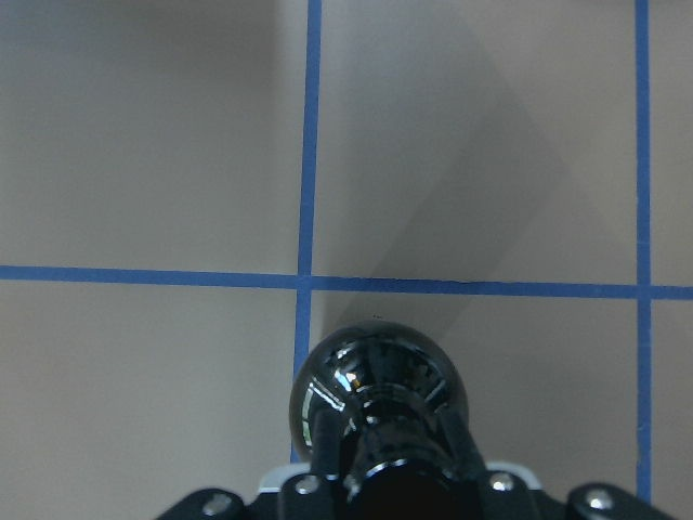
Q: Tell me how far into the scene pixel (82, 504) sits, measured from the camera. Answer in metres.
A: 0.346 metres
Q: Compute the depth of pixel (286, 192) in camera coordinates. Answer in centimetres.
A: 35.9 centimetres
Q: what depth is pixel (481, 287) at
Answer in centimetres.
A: 35.6 centimetres
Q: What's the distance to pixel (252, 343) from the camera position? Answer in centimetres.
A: 35.3 centimetres
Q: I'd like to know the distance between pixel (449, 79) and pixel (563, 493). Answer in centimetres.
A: 30.4 centimetres
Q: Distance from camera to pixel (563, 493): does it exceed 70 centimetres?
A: No
